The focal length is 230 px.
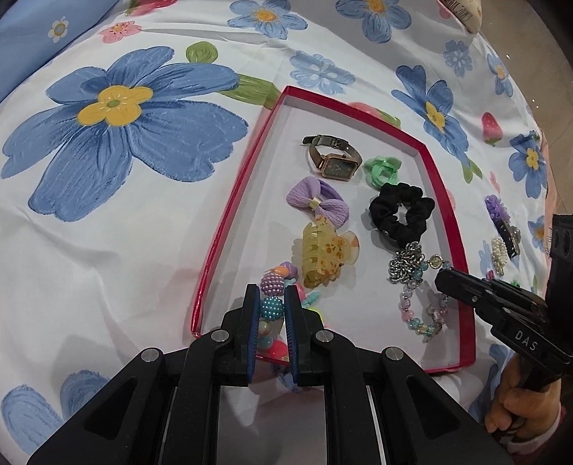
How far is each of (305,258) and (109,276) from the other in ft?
0.39

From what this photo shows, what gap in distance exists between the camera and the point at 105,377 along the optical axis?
6.6cm

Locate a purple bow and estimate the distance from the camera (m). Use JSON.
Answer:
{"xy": [317, 203], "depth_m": 0.175}

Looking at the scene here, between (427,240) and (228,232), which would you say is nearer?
(228,232)

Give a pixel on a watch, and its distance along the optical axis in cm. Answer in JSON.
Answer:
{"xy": [332, 162], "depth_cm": 20.0}

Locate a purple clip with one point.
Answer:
[500, 220]

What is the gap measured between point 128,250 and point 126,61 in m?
0.28

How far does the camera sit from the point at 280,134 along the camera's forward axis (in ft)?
0.71

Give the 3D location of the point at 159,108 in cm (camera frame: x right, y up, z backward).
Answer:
(-12.1, 12.1, -17.4)

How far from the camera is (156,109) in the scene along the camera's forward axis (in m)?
0.17

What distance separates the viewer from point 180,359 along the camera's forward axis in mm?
64

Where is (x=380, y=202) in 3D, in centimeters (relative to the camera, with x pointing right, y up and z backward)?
(8.3, 2.6, -19.0)

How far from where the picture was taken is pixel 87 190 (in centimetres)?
11.5

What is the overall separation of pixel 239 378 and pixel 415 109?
53.4 cm

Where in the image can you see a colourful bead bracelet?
(271,285)

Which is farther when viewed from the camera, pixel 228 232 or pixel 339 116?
pixel 339 116

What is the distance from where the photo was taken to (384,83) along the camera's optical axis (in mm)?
365

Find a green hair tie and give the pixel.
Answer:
[381, 169]

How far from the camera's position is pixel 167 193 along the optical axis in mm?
140

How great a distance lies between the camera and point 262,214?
0.17 m

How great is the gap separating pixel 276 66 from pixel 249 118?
163mm

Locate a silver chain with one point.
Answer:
(407,263)

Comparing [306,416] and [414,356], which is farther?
[414,356]
